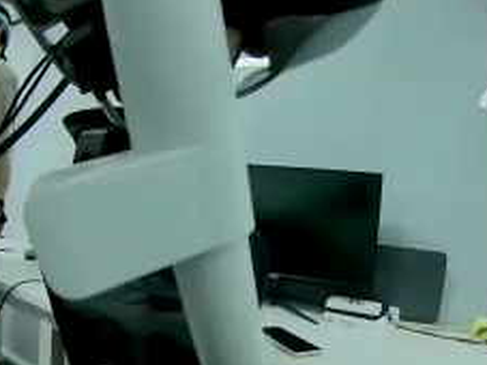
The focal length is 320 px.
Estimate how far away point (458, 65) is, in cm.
102.9
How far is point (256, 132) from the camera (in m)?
1.248
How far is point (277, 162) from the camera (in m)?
1.210
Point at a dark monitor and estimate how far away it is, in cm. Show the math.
Pixel: (314, 217)
Edge pixels: (308, 277), (316, 170)
Size in pixels = sqrt((316 - 308)^2 + (277 - 170)^2) = 107 px
Actual size: about 33.7 cm
Distance = focal length * actual size / size in pixels = 320 * 33.7 / 107 = 100.8 cm
